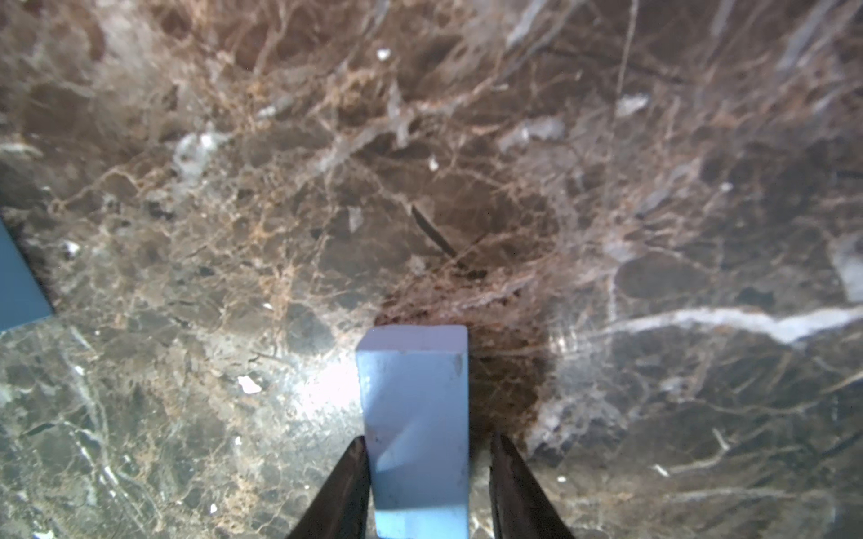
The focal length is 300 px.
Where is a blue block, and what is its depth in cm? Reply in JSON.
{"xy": [411, 360], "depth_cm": 7.5}
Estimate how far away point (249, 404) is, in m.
0.103
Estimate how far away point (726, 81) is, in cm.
6.4
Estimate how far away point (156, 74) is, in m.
0.078
